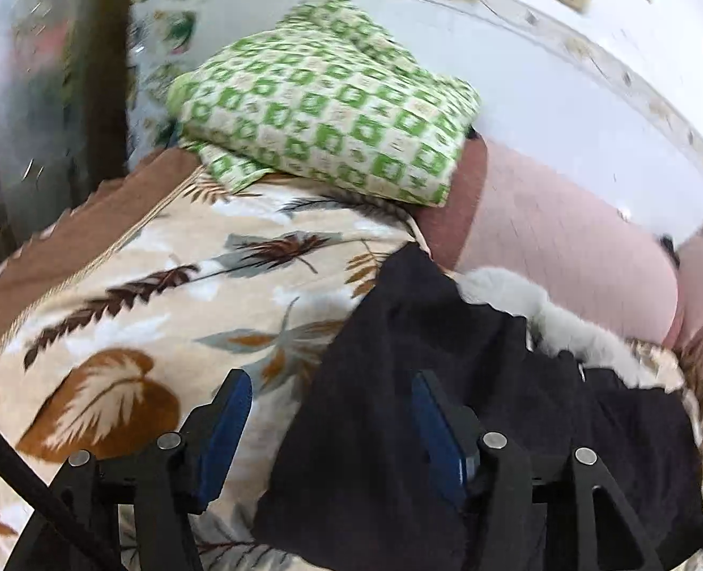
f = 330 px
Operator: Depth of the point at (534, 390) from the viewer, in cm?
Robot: 19.9 cm
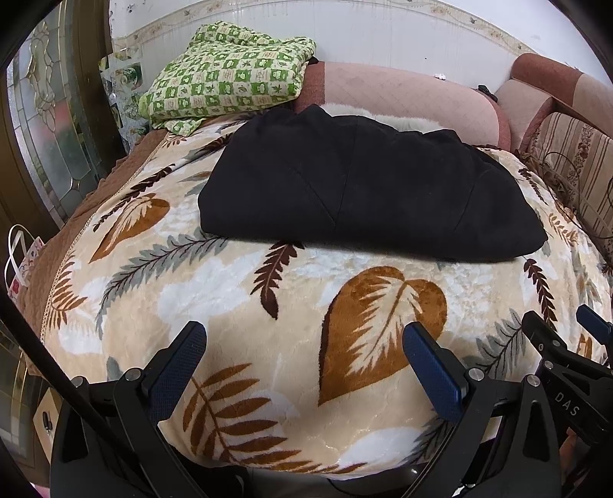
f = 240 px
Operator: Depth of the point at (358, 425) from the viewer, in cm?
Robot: 14.8 cm
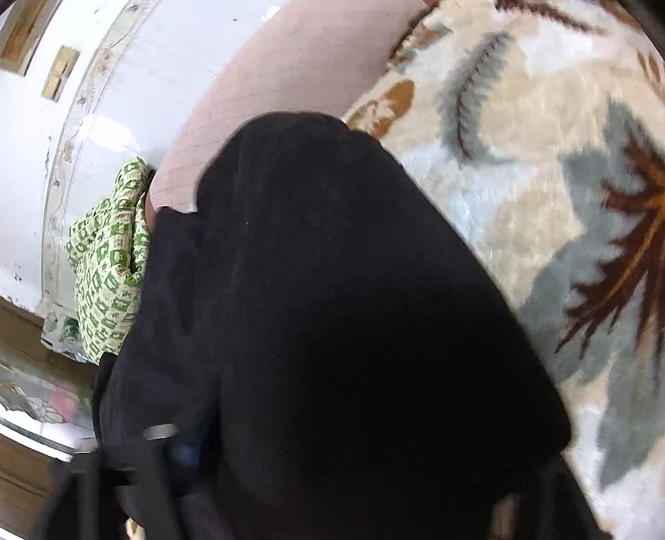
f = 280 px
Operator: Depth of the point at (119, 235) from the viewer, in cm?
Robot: 46.0 cm
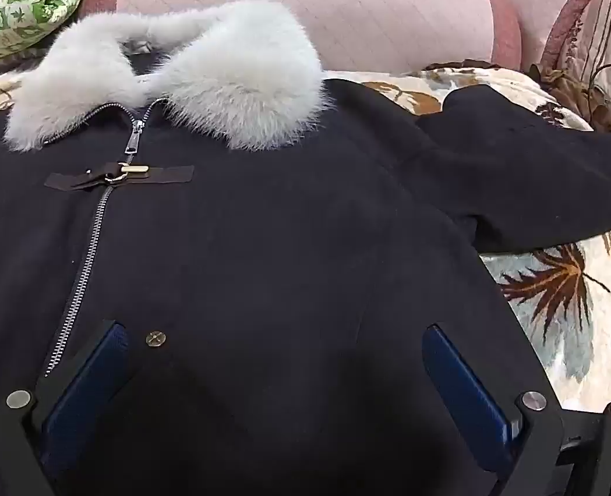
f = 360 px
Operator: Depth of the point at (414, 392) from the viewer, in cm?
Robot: 14.6 cm
